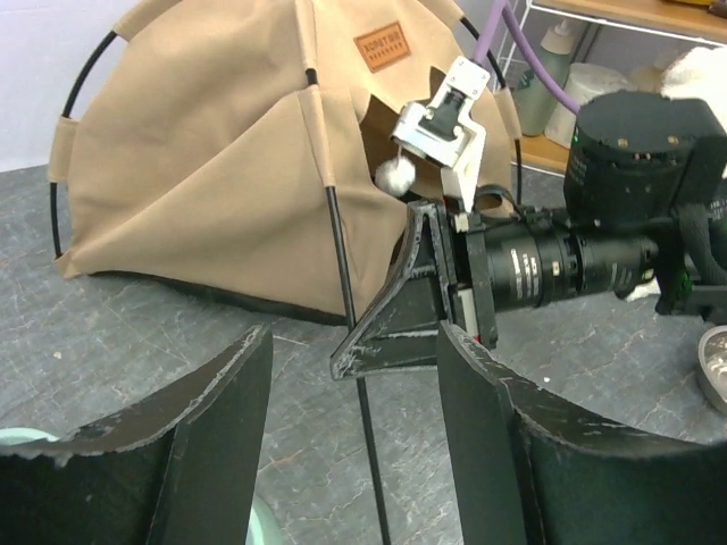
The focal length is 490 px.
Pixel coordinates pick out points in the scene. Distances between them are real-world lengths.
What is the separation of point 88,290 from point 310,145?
0.367 metres

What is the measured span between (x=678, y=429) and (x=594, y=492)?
1.989ft

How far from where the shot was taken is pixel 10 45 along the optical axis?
58.4cm

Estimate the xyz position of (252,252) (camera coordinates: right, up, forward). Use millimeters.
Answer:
(-100, 18, 441)

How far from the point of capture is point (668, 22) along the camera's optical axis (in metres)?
0.626

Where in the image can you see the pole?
(373,455)

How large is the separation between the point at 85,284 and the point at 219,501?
1.858 ft

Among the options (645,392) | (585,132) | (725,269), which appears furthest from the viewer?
(645,392)

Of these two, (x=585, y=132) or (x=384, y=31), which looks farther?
(x=384, y=31)

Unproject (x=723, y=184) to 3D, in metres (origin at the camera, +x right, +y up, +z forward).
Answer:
(0.209, 0.051, 0.284)

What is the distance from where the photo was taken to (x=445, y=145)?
10.87 inches

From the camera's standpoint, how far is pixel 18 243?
59.9cm

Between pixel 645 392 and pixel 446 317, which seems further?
pixel 645 392

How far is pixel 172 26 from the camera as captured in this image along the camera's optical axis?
0.411m

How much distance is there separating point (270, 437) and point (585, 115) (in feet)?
1.303

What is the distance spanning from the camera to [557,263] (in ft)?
0.926

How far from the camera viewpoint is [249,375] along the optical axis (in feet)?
0.379

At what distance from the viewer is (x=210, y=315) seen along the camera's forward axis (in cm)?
56.6
